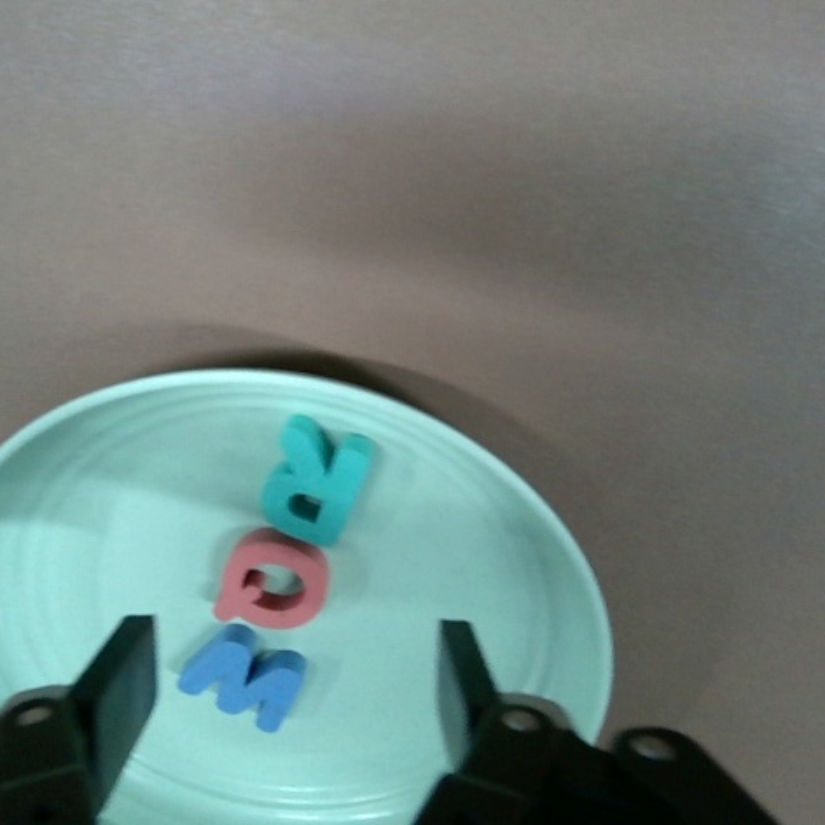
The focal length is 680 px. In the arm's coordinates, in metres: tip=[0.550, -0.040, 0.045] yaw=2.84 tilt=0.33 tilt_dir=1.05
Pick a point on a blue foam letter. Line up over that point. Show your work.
Blue foam letter: pixel (311, 492)
Spot straight below the gripper: (314, 564)
Offset right in the image: about 0.000 m
Offset up in the image: about 0.026 m
Image right, in the arm's axes = (cos(yaw), sin(yaw)) = (cos(2.84), sin(2.84)) = (-0.955, 0.297)
Image up, in the arm's axes = (-sin(yaw), cos(yaw)) = (-0.297, -0.955)
Move = offset right * image right + offset up * image up = 0.000 * (-0.955, 0.297) + 0.026 * (-0.297, -0.955) = (-0.008, -0.025) m
Target = tip + move = (0.550, -0.040) + (-0.008, -0.025) = (0.542, -0.065) m
Distance to move = sqrt((-0.008)^2 + (-0.025)^2) = 0.026 m
Lined up before moving (within 0.02 m)? 0.026 >= 0.02, so no
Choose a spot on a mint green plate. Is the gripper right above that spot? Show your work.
Mint green plate: pixel (110, 511)
Spot straight below the gripper: (314, 564)
Offset right in the image: about -0.063 m
Offset up in the image: about 0.013 m
Image right, in the arm's axes = (cos(yaw), sin(yaw)) = (cos(2.84), sin(2.84)) = (-0.955, 0.297)
Image up, in the arm's axes = (-sin(yaw), cos(yaw)) = (-0.297, -0.955)
Move = offset right * image right + offset up * image up = -0.063 * (-0.955, 0.297) + 0.013 * (-0.297, -0.955) = (0.056, -0.031) m
Target = tip + move = (0.550, -0.040) + (0.056, -0.031) = (0.606, -0.071) m
Distance to move = sqrt(0.056^2 + (-0.031)^2) = 0.064 m
Lined up (within 0.02 m)? 0.064 >= 0.02, so no
